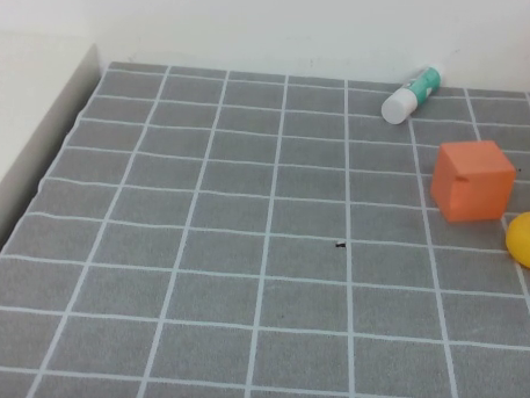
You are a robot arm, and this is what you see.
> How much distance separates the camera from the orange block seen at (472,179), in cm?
Somewhere near 42.4 cm.
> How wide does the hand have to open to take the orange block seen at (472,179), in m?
About 0.051 m, judging by the image.
